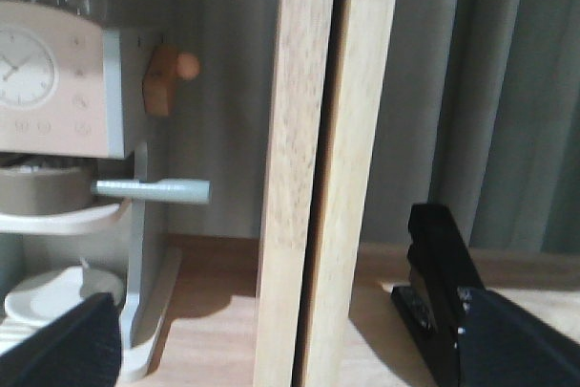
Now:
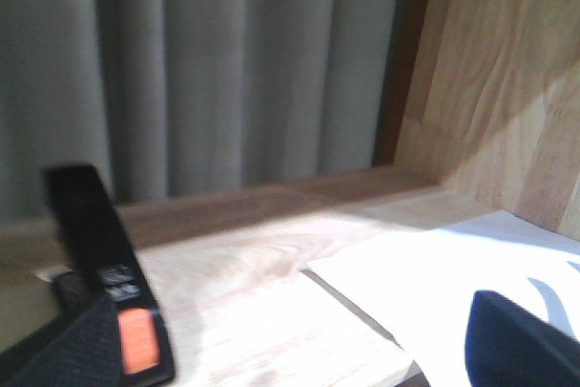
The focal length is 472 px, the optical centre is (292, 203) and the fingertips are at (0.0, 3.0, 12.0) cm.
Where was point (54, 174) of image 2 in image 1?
[418, 208]
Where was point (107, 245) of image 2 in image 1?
[460, 270]
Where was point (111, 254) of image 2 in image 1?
[462, 278]
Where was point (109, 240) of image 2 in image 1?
[461, 266]
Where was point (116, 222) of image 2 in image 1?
[467, 254]
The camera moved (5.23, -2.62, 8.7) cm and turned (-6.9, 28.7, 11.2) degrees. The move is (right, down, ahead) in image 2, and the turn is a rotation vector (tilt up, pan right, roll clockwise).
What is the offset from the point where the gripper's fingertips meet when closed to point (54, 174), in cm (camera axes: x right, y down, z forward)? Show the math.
In image 1: (418, 208)
Lens distortion: small
Without the rotation = (418, 208) rotated by (6.9, -28.7, -11.2) degrees = (171, 149)
Parallax in x = 171 - 54 = 117 px
Pixels from centre = 171 - 292 = -121 px
Depth = (focal length * move right - pixels from centre * move ahead) / parallax = (472 * 5.23 - (-121) * 8.7) / 117 = (2468.56 - (-1052.7)) / 117 = 3521.26 / 117 = 30.1 cm
Right of the camera ≈ -15.0 cm
Down from the camera ≈ -1.9 cm
Offset = (right, down, depth) - fingertips = (-15.0, -1.9, 30.1) - (0.0, 3.0, 12.0) = (-15.0, -4.9, 18.1) cm
Would the fingertips close on that exact spot? no
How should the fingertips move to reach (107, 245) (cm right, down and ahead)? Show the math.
In image 1: (460, 270)
Lens distortion: small
Without the rotation = (460, 270) rotated by (6.9, -28.7, -11.2) degrees = (221, 201)
Parallax in x = 221 - 107 = 114 px
Pixels from centre = 221 - 292 = -71 px
Depth = (focal length * move right - pixels from centre * move ahead) / parallax = (472 * 5.23 - (-71) * 8.7) / 114 = (2468.56 - (-617.7)) / 114 = 3086.26 / 114 = 27.1 cm
Right of the camera ≈ -10.5 cm
Down from the camera ≈ 2.3 cm
Offset = (right, down, depth) - fingertips = (-10.5, 2.3, 27.1) - (0.0, 3.0, 12.0) = (-10.5, -0.7, 15.1) cm
Would the fingertips close on that exact spot? no
